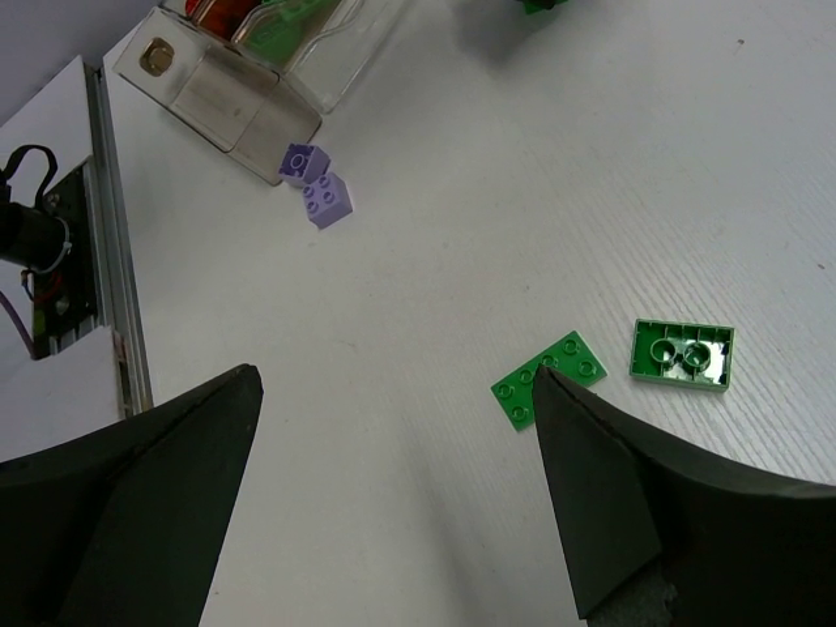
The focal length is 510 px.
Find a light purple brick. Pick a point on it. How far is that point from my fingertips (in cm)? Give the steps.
Where the fingertips would meet: pixel (396, 378), depth ≈ 14.9 cm
Light purple brick: pixel (327, 195), depth ≈ 40.8 cm
Forward = object depth − fingertip depth = 40.8 − 14.9 = 25.9 cm
Right of the fingertips ≈ -6.6 cm
Down from the fingertips ≈ -11.7 cm
Total distance = √(forward² + right² + down²) = √(25.9² + (-6.6)² + (-11.7)²) = 29.2 cm
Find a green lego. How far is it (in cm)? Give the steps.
Location: (677, 353)
Edge pixels: (679, 384), (685, 324)
Apparent span = √((685 − 679)² + (384 − 324)²) = 60 px
True span ≈ 3.3 cm
Distance from the camera = focal length × true span ÷ apparent span = 510 × 3.3 ÷ 60 = 28.1 cm
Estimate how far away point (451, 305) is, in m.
0.36
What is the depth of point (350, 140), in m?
0.44
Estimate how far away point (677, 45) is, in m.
0.33
